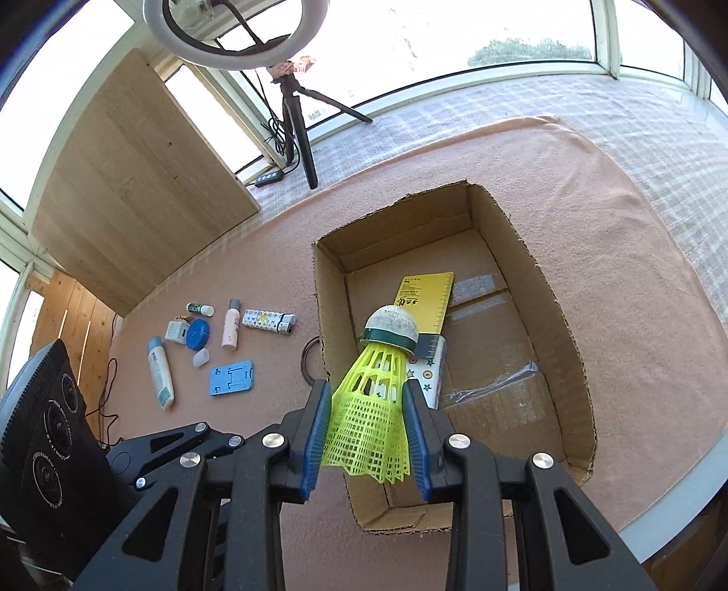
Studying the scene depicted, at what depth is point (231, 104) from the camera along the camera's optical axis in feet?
1.119

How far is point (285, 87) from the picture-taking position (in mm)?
310

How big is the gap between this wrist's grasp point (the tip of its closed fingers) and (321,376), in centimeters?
15.8

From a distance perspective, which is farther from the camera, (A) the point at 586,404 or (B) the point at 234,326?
(B) the point at 234,326

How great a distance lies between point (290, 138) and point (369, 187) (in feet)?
0.690

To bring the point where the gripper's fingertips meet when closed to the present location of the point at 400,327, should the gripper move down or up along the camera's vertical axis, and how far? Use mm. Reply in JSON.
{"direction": "up", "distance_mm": 31}

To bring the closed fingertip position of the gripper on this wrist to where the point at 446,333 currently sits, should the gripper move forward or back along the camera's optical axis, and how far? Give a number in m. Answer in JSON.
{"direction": "forward", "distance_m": 0.114}

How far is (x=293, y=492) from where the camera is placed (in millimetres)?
64

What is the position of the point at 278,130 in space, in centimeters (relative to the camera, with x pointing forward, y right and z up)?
(40.6, -15.5, 33.3)

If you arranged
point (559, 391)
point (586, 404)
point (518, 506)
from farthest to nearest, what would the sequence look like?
point (559, 391)
point (586, 404)
point (518, 506)

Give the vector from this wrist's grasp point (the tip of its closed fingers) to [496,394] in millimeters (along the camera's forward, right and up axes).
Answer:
(75, 105, -28)

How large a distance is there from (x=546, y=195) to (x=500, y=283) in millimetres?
143

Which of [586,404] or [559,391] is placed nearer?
[586,404]

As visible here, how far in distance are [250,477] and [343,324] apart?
203 mm

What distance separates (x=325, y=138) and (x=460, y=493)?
1.927 ft

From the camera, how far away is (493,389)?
0.207 m

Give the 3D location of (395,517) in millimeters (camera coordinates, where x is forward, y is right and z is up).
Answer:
(171, 23, -152)

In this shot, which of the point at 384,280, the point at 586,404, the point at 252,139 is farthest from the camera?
the point at 252,139

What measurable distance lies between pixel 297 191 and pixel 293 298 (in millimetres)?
214

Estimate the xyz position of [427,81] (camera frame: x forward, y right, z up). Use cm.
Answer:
(41.8, 12.8, 48.3)

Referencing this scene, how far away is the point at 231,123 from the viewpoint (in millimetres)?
417

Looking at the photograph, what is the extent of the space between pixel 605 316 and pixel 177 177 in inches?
24.35

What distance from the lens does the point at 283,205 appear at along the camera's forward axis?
1.402 ft

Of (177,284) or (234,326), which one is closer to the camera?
(234,326)

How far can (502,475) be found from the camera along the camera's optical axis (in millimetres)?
65

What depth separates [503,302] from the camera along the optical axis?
23.3 cm

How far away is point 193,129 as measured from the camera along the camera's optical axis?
305mm
